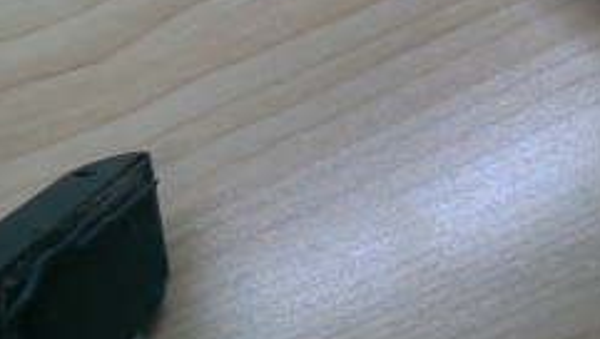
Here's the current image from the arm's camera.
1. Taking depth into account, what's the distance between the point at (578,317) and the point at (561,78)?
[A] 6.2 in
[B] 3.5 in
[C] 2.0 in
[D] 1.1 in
C
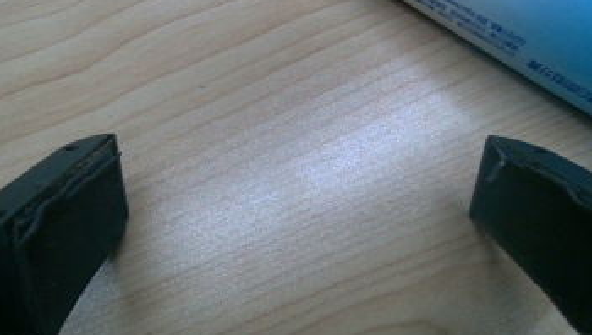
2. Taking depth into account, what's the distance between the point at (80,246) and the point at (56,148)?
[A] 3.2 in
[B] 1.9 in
B
